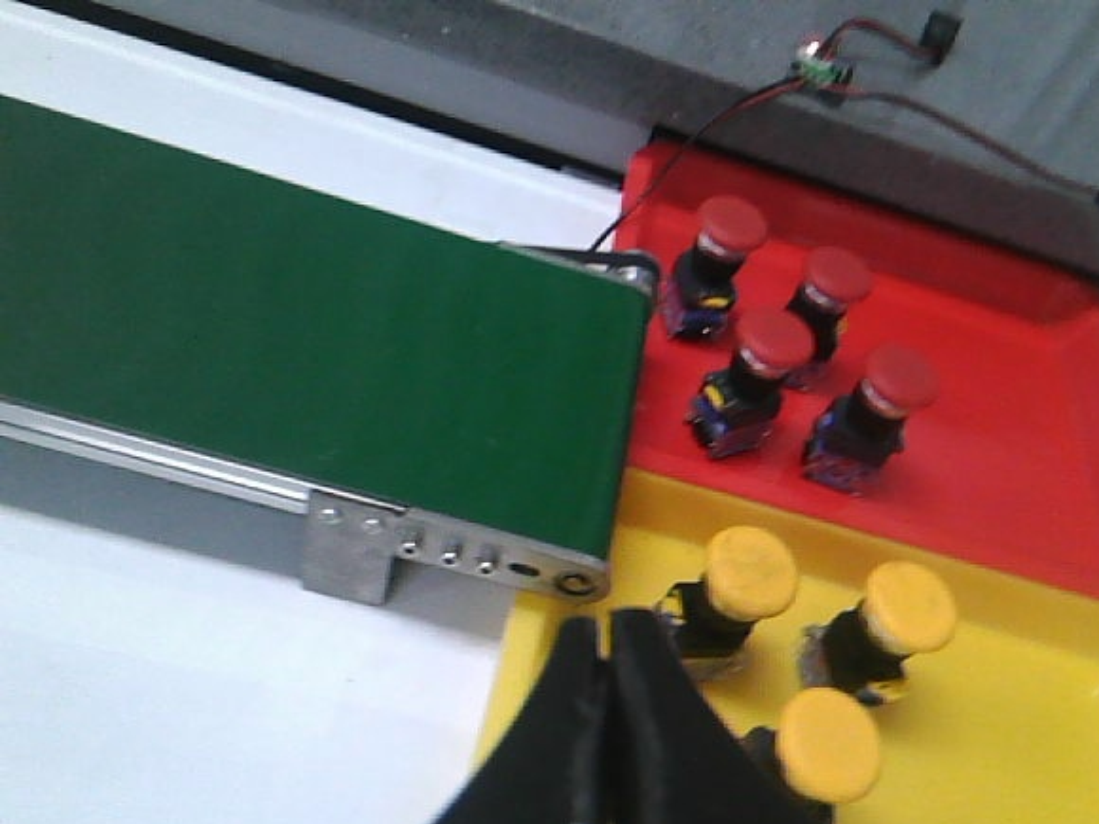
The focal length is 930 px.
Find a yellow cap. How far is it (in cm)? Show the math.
Location: (827, 737)
Opposite edges: (828, 688), (828, 802)
Size in pixels = 802 − 688 = 114 px
Real size ≈ 3.7 cm
Depth = focal length × real size ÷ size in pixels = 930 × 3.7 ÷ 114 = 30.2 cm
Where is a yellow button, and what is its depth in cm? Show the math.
Location: (906, 601)
Opposite edges: (863, 608), (955, 608)
Size in pixels = 955 − 863 = 92 px
Real size ≈ 3.7 cm
Depth = focal length × real size ÷ size in pixels = 930 × 3.7 ÷ 92 = 37.4 cm
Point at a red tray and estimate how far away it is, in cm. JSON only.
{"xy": [1026, 474], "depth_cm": 53.5}
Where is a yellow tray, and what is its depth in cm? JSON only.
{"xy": [1046, 781], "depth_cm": 41.7}
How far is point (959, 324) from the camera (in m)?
0.603
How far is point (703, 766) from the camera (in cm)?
7.8
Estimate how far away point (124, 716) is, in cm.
33.5
